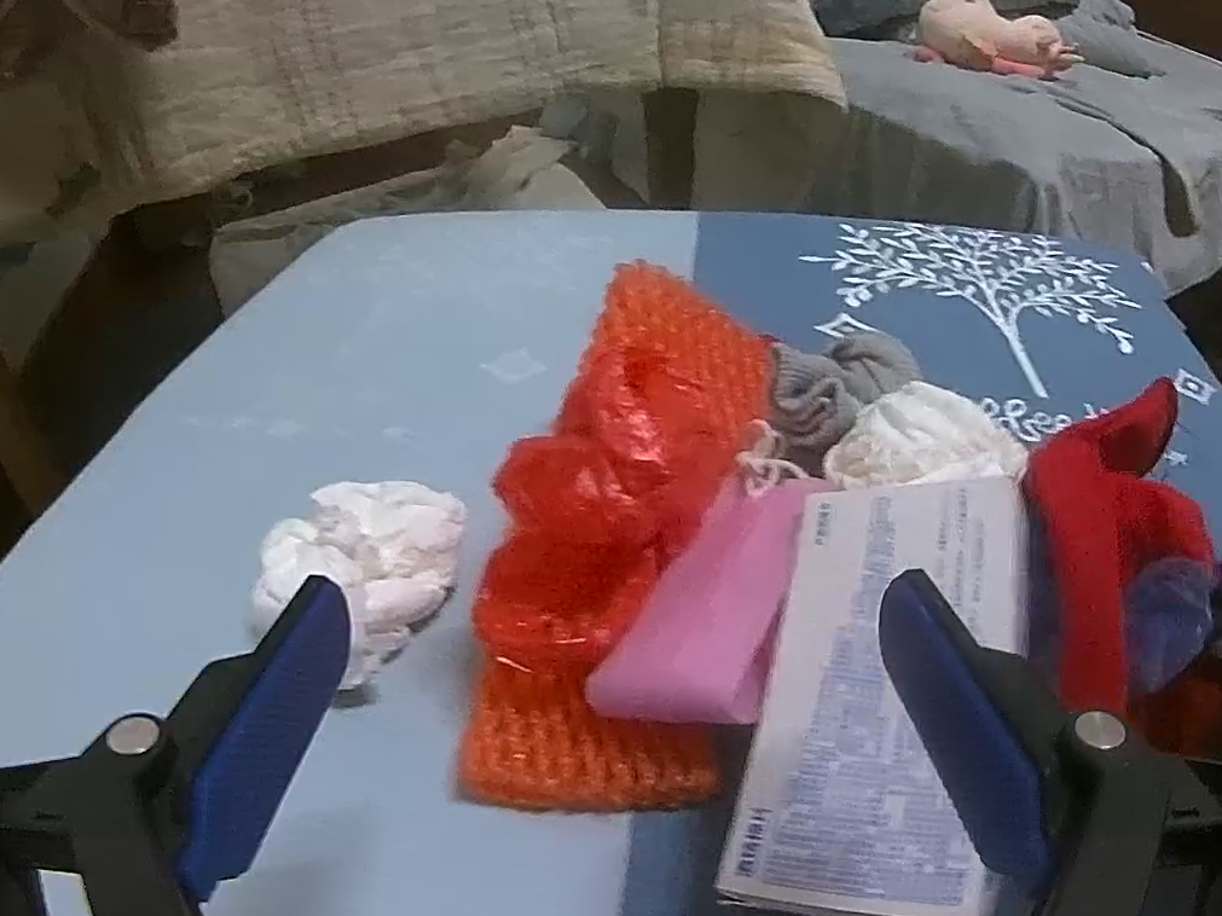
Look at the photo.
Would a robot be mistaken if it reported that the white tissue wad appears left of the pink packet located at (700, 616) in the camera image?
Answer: no
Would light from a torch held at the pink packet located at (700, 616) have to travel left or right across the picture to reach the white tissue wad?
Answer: left
